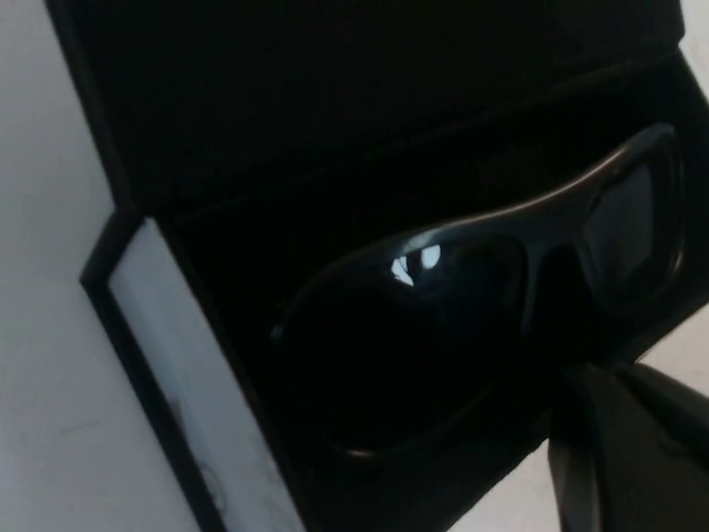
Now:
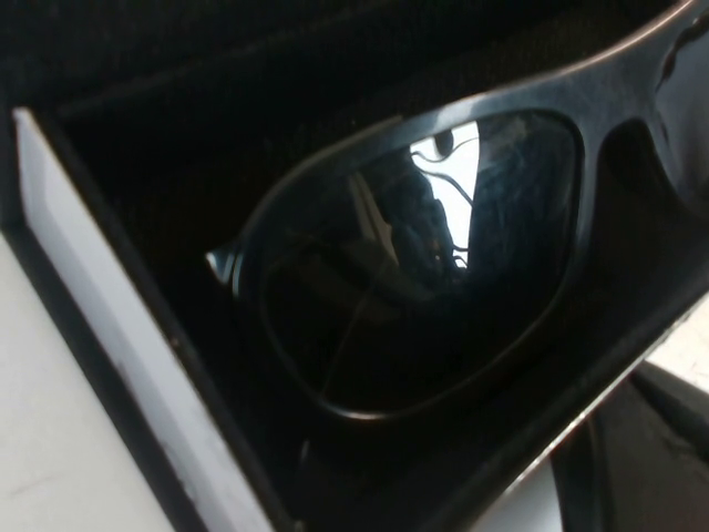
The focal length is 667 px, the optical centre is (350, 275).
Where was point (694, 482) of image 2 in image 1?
on the gripper
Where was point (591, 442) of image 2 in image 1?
on the gripper
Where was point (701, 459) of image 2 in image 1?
on the gripper
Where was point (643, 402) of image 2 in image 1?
on the gripper
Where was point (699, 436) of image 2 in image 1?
on the gripper
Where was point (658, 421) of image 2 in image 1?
on the gripper
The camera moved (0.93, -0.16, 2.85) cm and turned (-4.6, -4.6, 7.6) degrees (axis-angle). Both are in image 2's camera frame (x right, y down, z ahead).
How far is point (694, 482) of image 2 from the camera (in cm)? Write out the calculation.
In image 1: it moves with the camera, so can't triangulate
Depth by eye: about 7.7 cm
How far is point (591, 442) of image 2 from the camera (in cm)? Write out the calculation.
In image 1: it moves with the camera, so can't triangulate
Depth by eye: about 8.7 cm
